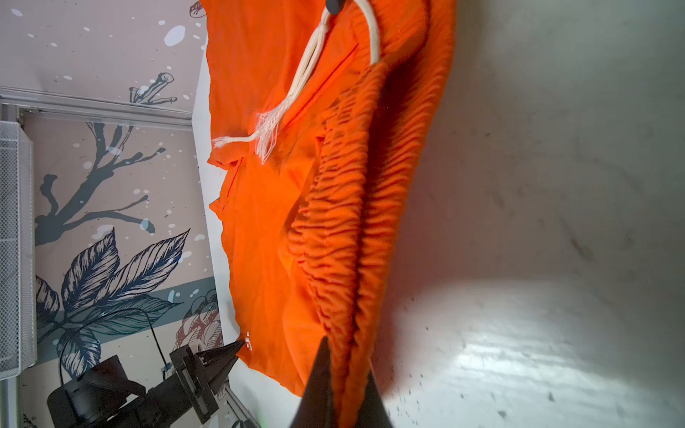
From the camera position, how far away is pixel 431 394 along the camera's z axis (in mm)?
141

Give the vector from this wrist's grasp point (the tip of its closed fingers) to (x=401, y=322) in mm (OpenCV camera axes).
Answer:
(40, 17, 59)

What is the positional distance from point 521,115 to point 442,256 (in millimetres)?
70

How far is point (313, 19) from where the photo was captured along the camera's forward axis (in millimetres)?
181

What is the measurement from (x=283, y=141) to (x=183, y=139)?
2.302 ft

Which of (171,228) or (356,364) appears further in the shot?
(171,228)

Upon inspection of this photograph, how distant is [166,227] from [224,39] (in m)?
0.534

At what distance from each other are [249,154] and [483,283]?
0.934ft

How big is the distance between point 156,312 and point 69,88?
21.55 inches

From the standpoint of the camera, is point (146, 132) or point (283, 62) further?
point (146, 132)

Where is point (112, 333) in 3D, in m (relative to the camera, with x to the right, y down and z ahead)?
(-0.536, 0.271, 0.562)

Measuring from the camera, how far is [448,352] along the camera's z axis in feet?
0.429

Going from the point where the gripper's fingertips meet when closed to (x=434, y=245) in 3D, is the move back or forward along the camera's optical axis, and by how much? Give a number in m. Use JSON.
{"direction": "forward", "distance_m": 0.037}

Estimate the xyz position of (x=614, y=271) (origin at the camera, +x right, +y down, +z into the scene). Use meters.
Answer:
(0.092, 0.019, 0.080)

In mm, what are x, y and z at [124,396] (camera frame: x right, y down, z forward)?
(-298, 239, 329)

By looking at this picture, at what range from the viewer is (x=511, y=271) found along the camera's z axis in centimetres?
10.4

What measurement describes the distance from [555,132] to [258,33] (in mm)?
280

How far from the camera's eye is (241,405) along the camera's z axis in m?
0.521

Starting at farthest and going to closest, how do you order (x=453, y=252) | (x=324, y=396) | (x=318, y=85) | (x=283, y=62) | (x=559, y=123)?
(x=283, y=62)
(x=318, y=85)
(x=453, y=252)
(x=559, y=123)
(x=324, y=396)

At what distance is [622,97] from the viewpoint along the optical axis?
0.076m

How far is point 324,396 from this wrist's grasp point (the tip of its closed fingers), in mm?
30

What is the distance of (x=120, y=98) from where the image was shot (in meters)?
0.632

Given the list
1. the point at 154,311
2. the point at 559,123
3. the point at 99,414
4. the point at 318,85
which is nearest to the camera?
the point at 559,123

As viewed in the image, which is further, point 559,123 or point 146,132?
point 146,132

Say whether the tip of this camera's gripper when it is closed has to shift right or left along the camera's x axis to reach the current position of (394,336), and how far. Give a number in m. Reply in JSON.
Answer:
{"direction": "right", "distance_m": 0.036}

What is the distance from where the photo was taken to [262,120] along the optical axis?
0.251 m

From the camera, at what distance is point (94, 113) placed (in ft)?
2.053
